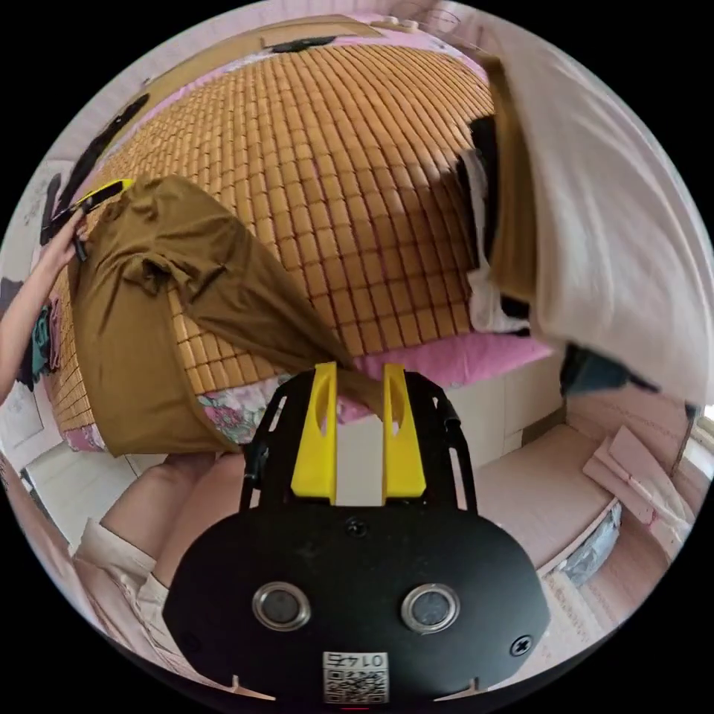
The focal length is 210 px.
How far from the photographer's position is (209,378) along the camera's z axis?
22.3cm

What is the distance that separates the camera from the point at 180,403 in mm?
231

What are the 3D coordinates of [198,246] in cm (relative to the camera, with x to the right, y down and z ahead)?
(-19.4, -14.3, 18.9)

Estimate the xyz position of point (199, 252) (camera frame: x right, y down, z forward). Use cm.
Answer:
(-19.0, -13.4, 19.0)

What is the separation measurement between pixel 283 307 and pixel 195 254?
14.2 cm

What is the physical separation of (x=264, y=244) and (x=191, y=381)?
7.74 inches

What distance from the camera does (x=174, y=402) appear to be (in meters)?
0.23

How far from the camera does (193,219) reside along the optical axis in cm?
18.1

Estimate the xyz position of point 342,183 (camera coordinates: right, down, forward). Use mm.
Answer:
(-15, -199, 181)

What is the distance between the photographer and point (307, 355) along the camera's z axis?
221 millimetres

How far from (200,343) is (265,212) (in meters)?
0.17

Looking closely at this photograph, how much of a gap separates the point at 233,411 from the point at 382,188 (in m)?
0.32

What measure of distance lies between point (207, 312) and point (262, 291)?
7.8 centimetres

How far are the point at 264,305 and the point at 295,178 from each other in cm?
15.5

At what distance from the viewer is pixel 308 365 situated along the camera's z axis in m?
0.22

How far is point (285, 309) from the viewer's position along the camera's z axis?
210mm

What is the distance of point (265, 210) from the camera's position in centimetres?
18.7

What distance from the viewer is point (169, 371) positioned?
0.726 feet
